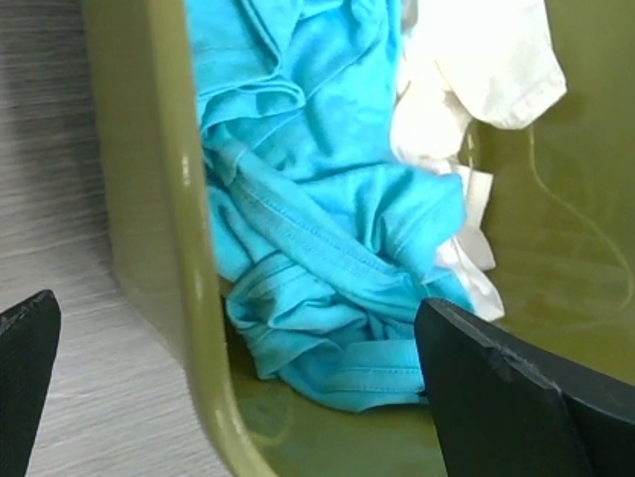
[INFO] range to the surface at x=172, y=189 (mm): 140
[INFO] range to the surface at x=41, y=154 (mm): 272
[INFO] range to the surface at x=516, y=395 (mm): 99
[INFO] range to the surface at x=177, y=217 (mm): 141
[INFO] range to the surface at x=413, y=156 (mm): 327
[INFO] range to the surface at x=451, y=272 (mm): 295
[INFO] camera-to-surface at x=416, y=297 distance (mm): 289
[INFO] d(the surface at x=451, y=272, the surface at x=41, y=154) (mm): 204
